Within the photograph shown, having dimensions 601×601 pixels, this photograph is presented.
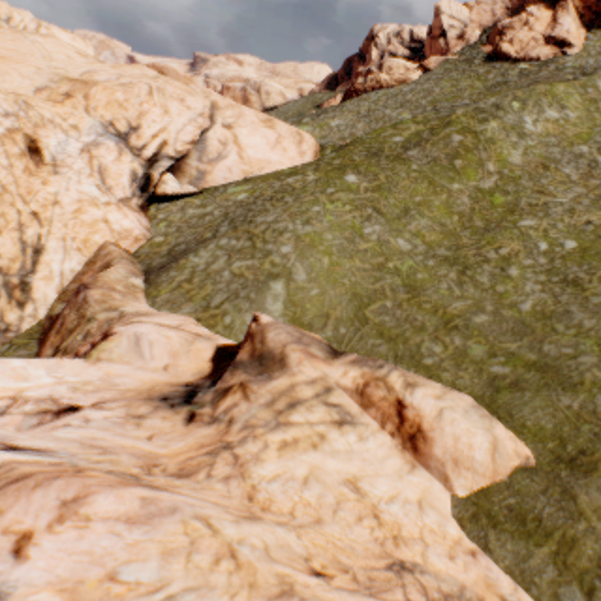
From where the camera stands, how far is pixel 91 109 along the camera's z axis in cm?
3947

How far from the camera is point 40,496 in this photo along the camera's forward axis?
1146 centimetres

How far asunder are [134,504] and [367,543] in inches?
212

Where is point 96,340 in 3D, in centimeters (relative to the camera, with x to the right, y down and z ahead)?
(-761, 130, 2572)

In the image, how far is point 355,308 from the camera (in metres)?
28.9

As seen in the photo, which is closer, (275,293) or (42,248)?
(275,293)

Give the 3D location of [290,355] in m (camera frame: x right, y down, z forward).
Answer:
(-0.22, 1.79, 21.92)

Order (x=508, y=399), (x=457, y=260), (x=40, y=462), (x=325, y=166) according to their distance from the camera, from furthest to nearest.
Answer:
1. (x=325, y=166)
2. (x=457, y=260)
3. (x=508, y=399)
4. (x=40, y=462)

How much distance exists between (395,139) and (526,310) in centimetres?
2143

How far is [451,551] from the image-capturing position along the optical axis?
15.3 m

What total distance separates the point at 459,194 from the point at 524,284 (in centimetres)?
1036

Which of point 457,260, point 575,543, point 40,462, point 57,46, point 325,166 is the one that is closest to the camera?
point 40,462

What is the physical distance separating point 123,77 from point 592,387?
34.7 metres

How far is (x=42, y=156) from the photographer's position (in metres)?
35.2

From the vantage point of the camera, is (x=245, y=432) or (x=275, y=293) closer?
(x=245, y=432)

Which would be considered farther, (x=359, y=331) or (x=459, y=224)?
(x=459, y=224)

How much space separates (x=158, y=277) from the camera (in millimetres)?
32182

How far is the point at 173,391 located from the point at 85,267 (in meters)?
15.2

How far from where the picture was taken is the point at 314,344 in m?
23.2

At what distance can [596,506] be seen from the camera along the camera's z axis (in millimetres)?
16063

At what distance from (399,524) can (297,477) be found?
2767mm

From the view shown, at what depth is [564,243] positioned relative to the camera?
3219 centimetres

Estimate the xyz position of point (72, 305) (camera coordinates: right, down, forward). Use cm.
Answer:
(-994, -8, 2978)
